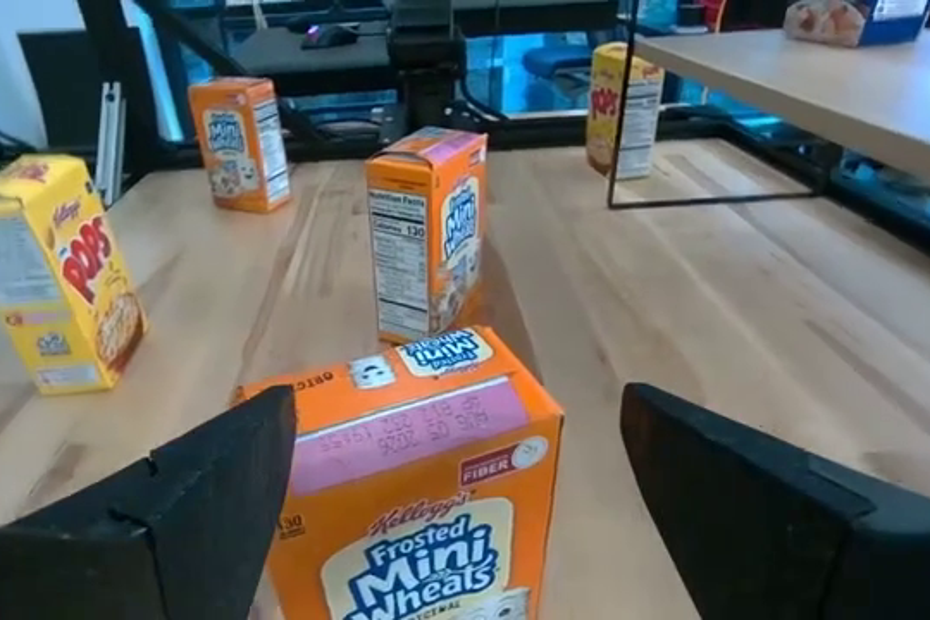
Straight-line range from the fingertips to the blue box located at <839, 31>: 42 centimeters.
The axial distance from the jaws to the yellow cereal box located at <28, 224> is 18 centimeters.
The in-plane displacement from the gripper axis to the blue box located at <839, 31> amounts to 27 centimeters right and 10 centimeters up.
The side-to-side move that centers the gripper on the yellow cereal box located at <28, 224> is 20 centimeters left.
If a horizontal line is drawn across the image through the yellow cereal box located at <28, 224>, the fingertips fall below it.
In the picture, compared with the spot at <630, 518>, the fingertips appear higher.
